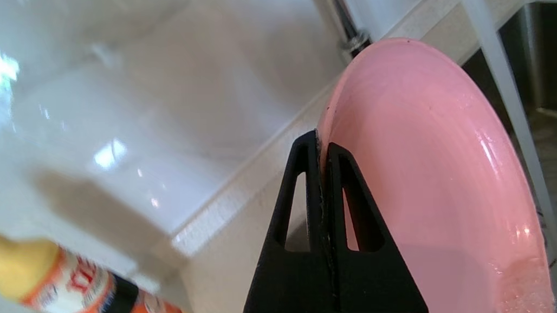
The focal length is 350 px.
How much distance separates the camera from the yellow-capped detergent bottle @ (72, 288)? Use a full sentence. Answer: The camera depth at the yellow-capped detergent bottle @ (72, 288) is 322 mm.
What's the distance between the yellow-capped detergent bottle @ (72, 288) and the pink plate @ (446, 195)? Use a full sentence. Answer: The vector from the yellow-capped detergent bottle @ (72, 288) to the pink plate @ (446, 195) has a length of 326 mm.
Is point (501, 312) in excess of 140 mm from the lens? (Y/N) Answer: Y
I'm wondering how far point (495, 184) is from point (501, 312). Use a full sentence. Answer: distance from point (501, 312) to point (495, 184) is roughly 76 mm
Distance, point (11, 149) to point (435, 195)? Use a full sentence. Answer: The distance separating point (11, 149) and point (435, 195) is roughly 424 mm.
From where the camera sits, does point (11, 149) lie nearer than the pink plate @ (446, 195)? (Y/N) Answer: N
